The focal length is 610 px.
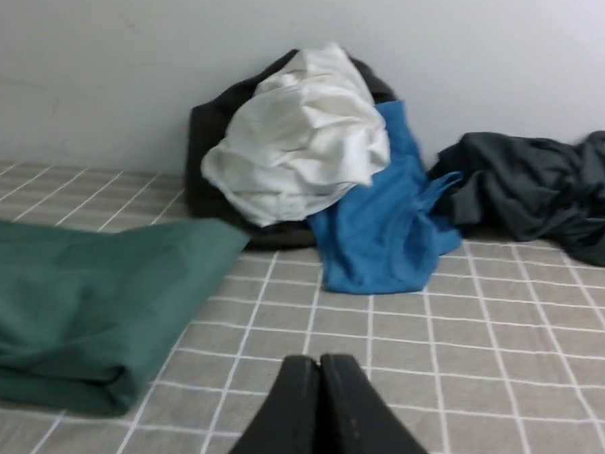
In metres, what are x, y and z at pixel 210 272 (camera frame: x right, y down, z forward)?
(-0.076, 0.038, 0.508)

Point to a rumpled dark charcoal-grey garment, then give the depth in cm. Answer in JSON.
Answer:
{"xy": [551, 190], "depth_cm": 67.7}

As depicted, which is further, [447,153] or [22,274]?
[447,153]

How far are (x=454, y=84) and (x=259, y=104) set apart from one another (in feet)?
0.802

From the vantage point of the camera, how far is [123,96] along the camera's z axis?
784mm

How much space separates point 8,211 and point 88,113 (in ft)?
0.602

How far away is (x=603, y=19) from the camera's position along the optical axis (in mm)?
679

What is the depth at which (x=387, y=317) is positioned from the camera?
521 mm

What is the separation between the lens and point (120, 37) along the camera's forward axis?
0.751 meters

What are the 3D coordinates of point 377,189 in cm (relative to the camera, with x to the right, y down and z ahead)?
(8.1, -4.0, 66.1)

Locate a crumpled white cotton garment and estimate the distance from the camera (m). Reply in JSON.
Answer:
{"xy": [300, 148], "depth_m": 0.639}

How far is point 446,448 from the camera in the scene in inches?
15.06

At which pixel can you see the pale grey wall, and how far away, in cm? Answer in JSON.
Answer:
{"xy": [57, 67], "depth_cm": 78.2}

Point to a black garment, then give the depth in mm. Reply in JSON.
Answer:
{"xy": [205, 188], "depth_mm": 677}

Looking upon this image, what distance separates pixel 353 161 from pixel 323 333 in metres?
0.209

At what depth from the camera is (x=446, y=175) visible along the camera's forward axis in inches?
26.86

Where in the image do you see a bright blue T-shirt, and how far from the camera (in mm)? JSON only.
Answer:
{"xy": [381, 237], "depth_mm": 624}

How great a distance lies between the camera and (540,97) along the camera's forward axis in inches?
28.61

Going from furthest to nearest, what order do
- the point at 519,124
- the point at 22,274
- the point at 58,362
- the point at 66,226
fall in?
1. the point at 519,124
2. the point at 66,226
3. the point at 22,274
4. the point at 58,362

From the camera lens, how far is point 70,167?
32.59 inches

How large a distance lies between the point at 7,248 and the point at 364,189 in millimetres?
348

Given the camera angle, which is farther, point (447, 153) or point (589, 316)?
point (447, 153)
